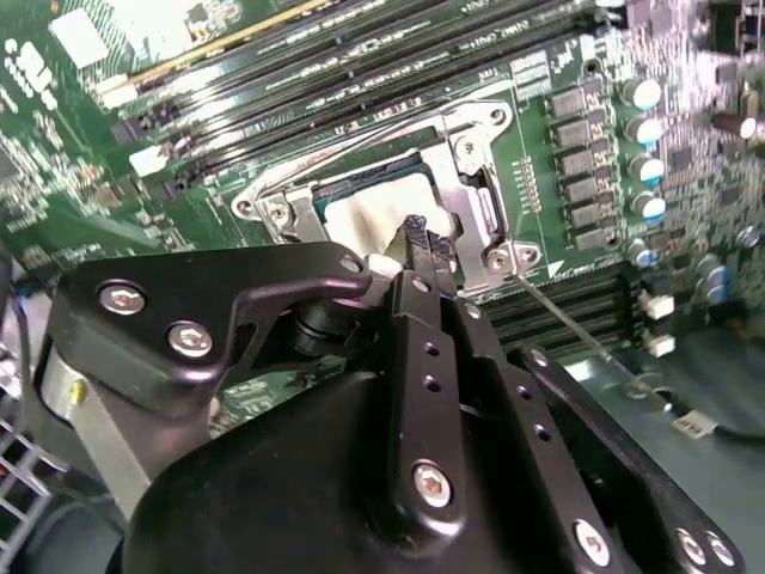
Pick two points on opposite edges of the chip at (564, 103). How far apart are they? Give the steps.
Real size ≈ 1.1 cm
Opposite edges: (550, 108), (583, 98)
Size in pixels = √((583 - 550)² + (108 - 98)²) = 34 px
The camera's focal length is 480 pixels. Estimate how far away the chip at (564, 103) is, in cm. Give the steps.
Distance = focal length · real size / size in pixels = 480 · 1.1 / 34 = 15.5 cm
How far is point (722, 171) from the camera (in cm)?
16.8
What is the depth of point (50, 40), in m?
0.144
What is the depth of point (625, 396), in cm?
19.7
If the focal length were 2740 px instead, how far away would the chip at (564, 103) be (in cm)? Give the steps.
Distance = focal length · real size / size in pixels = 2740 · 1.1 / 34 = 88.6 cm
